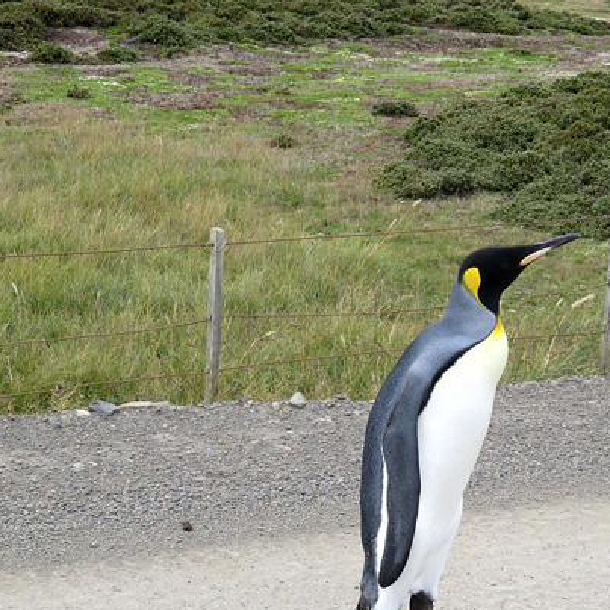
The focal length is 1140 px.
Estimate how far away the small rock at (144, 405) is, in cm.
718.4
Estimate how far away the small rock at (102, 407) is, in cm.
704.3
